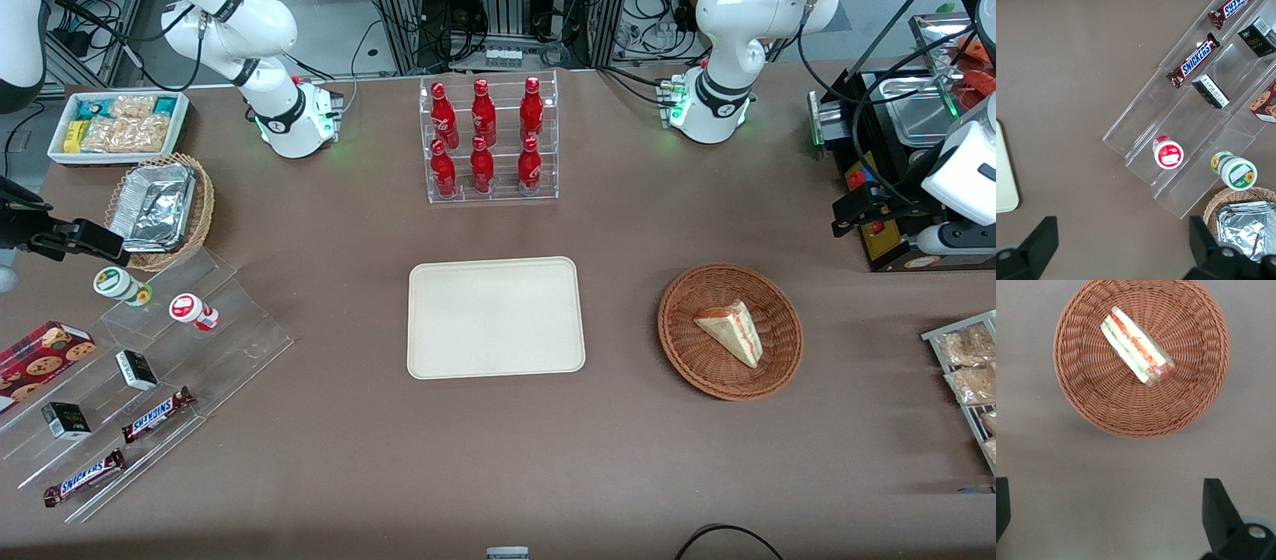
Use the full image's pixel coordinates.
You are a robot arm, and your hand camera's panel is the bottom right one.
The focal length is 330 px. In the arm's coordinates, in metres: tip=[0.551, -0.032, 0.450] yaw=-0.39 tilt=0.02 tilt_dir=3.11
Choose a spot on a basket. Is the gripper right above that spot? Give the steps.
Basket: at (1082, 376)
Spot straight below the gripper: (1129, 364)
Offset right in the image ≈ -0.085 m
Offset up in the image ≈ -0.018 m
Image right, in the arm's axes = (cos(yaw), sin(yaw)) = (cos(-0.39), sin(-0.39)) = (0.925, -0.380)
Image up, in the arm's axes = (-sin(yaw), cos(yaw)) = (0.380, 0.925)
Move = offset right × image right + offset up × image up = -0.085 × (0.925, -0.380) + (-0.018) × (0.380, 0.925) = (-0.085, 0.016) m
Target = tip + move = (0.551, -0.032) + (-0.085, 0.016) = (0.466, -0.016) m
Length of the move = √((-0.085)² + 0.016²) = 0.086 m
Lined up (within 0.02 m)? 0.086 ≥ 0.02, so no
